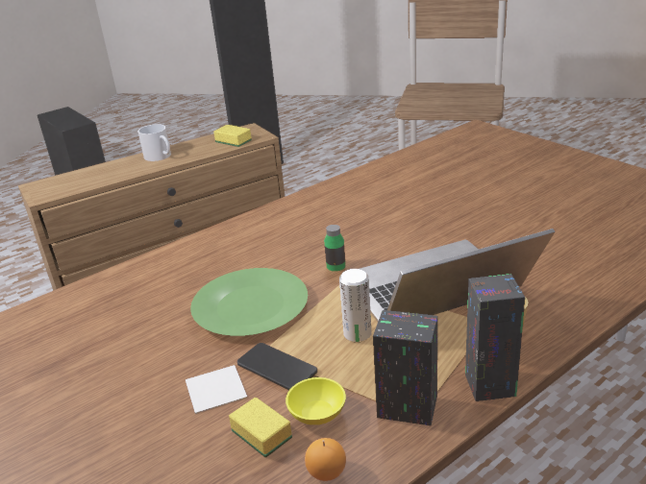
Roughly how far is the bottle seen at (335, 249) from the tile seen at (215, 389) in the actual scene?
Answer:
0.42 meters
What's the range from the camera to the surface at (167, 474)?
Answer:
1.03 meters
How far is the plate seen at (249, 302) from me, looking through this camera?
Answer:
1.40 meters
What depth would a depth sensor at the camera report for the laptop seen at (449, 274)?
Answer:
1.19 meters
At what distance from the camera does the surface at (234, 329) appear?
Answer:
1.31 meters
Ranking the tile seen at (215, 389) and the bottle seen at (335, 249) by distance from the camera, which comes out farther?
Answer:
the bottle
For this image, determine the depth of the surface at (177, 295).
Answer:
1.45 meters
